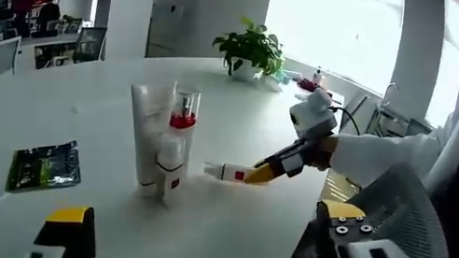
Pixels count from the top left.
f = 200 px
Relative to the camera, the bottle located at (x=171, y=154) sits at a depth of twenty-four centimetres.
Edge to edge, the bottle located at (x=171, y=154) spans four centimetres.
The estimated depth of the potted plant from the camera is ninety-nine centimetres.
